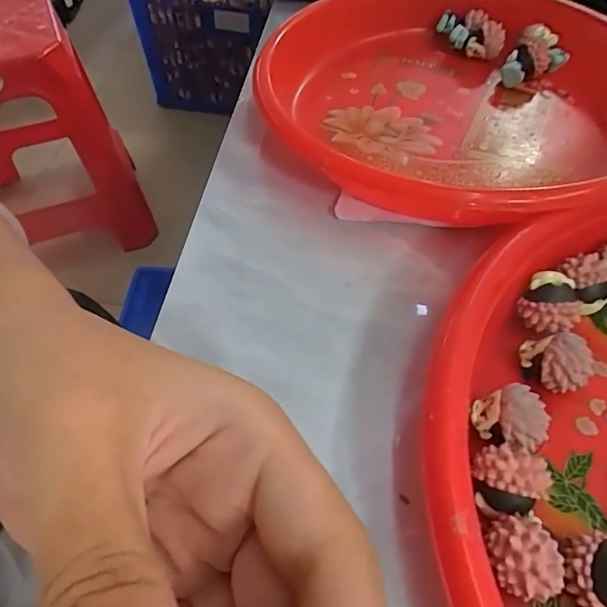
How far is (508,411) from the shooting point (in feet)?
0.47

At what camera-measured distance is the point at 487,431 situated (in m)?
0.15

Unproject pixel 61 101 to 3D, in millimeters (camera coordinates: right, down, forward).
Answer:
(-492, -411, 996)

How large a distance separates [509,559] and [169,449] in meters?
0.09

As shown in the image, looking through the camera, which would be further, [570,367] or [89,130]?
[89,130]

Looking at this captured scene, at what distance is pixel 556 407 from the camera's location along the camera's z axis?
16.0 centimetres

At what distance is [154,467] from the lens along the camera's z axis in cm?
10.3

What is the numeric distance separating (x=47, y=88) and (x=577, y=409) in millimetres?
1100

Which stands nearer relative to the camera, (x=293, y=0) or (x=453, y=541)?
(x=453, y=541)

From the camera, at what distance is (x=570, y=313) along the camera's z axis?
166 millimetres

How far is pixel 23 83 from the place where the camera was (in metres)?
0.96

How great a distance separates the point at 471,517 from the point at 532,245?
0.10 meters

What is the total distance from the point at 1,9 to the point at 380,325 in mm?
1216

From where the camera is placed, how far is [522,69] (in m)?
0.26

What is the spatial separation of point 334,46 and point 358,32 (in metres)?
0.03

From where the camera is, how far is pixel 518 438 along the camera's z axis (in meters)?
0.14

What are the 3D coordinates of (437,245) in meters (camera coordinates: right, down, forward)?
(0.056, -0.024, 0.206)

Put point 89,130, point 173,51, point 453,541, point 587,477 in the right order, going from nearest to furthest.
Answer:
point 453,541 → point 587,477 → point 89,130 → point 173,51

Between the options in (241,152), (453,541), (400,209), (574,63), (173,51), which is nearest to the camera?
(453,541)

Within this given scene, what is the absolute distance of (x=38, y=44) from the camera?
958 mm

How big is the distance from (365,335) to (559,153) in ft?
0.47

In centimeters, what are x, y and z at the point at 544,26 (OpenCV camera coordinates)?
(13.7, -15.7, 27.7)

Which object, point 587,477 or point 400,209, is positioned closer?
point 587,477
